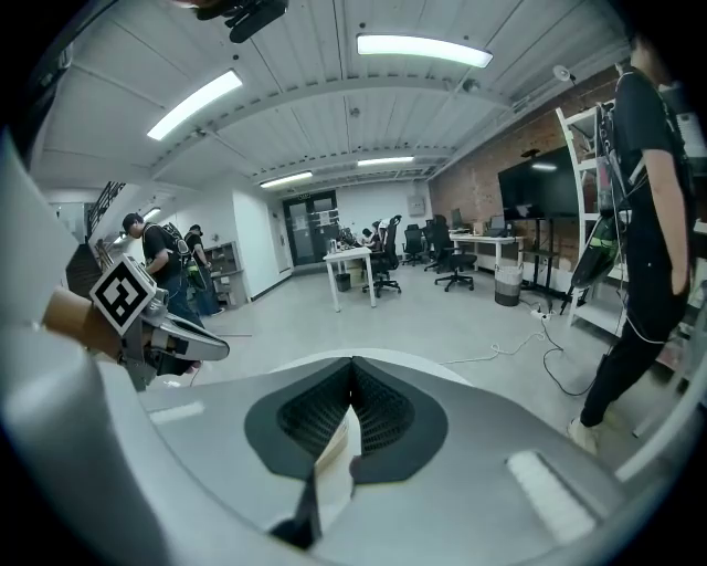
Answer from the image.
Tell me which of the surface at (351, 295) and the surface at (267, 346) is more distant from the lens.
=> The surface at (351, 295).
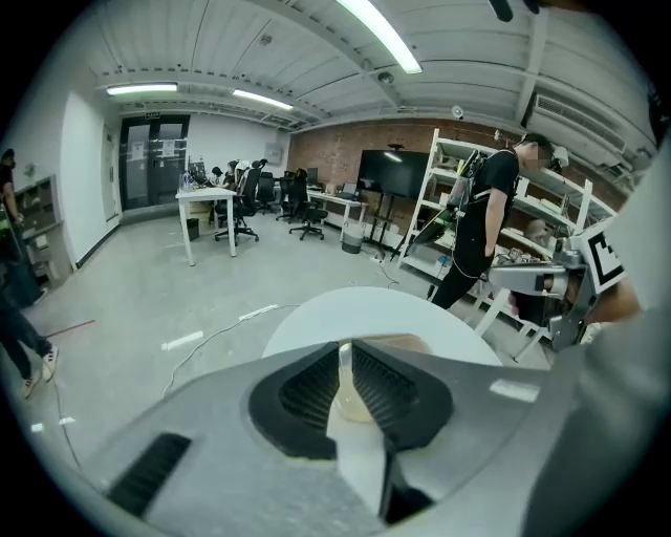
Tell me which of the surface at (326, 265) and the surface at (324, 239) is more distant from the lens.
=> The surface at (324, 239).
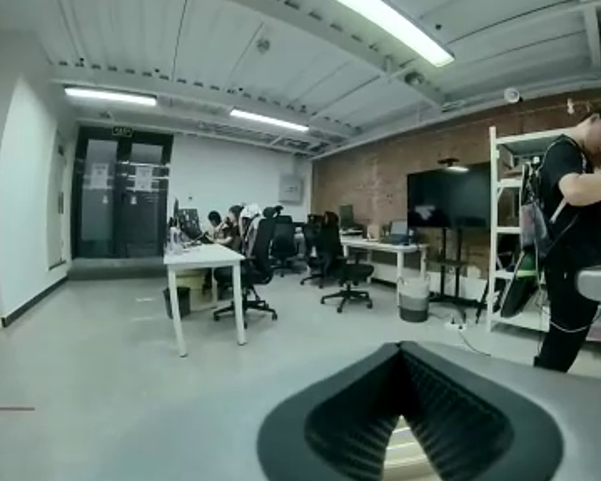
Tell me which of the surface at (433, 9) and the surface at (493, 65) is more distant from the lens.
=> The surface at (493, 65).
